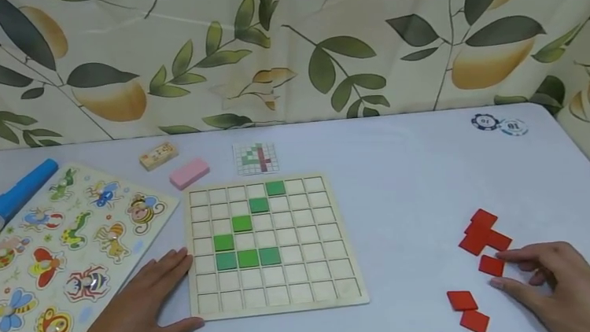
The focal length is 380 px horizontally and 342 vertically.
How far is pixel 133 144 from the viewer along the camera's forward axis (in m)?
0.622

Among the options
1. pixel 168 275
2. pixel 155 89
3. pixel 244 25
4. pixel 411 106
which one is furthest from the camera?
pixel 411 106

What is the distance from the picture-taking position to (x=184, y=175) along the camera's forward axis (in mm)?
578

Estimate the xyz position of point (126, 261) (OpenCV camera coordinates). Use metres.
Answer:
(-0.230, 0.146, 0.477)

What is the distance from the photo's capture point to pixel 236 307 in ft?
1.488

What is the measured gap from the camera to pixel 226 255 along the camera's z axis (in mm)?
499

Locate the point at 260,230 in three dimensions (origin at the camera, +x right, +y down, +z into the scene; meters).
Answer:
(-0.048, 0.101, 0.528)

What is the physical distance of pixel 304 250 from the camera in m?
0.516

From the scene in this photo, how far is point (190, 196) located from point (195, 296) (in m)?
0.171

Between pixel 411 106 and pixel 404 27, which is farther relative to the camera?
pixel 411 106

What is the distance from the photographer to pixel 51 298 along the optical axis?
1.419 feet

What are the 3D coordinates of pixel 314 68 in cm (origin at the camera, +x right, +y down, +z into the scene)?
(2.5, -15.5, 58.2)

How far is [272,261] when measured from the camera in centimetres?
49.9

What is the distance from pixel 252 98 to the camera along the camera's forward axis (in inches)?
24.09

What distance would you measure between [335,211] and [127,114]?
369mm

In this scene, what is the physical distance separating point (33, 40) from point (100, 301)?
38.3 centimetres

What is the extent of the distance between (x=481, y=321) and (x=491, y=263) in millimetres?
89

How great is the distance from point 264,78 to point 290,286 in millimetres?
324

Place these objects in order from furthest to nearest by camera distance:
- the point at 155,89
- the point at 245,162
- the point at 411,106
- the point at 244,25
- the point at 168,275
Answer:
1. the point at 411,106
2. the point at 245,162
3. the point at 155,89
4. the point at 244,25
5. the point at 168,275

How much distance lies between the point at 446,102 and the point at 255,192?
1.200 feet

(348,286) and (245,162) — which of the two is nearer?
(348,286)

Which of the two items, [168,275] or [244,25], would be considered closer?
[168,275]

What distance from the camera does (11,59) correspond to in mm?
454
